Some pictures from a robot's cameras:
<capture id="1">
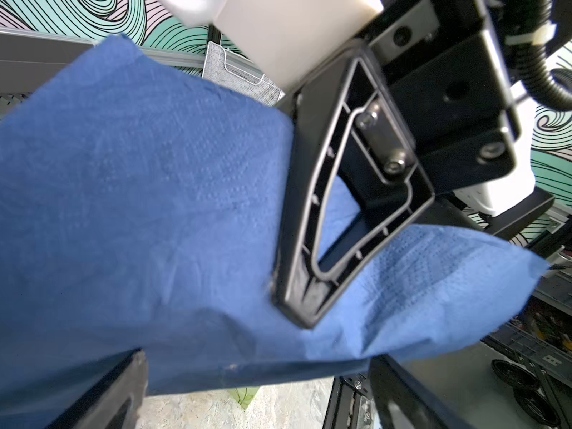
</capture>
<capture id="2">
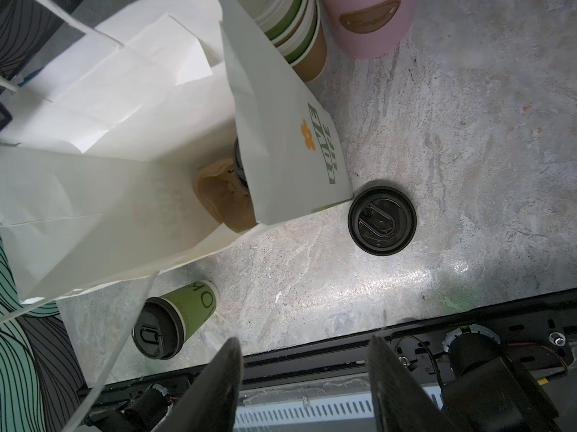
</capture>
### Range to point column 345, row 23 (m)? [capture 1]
About 0.093 metres

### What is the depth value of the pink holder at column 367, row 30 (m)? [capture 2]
About 0.250 metres

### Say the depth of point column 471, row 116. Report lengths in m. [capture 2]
About 0.283 metres

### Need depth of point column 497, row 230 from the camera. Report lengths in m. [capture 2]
About 0.289 metres

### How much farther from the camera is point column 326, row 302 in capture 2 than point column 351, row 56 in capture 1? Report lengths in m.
0.307 metres

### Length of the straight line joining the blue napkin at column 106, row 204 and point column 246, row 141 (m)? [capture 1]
About 0.044 metres

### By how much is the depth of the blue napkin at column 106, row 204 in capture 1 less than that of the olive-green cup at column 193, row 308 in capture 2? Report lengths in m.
0.339 metres

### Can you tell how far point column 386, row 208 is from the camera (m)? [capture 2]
About 0.309 metres

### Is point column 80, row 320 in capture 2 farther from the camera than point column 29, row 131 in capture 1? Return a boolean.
True

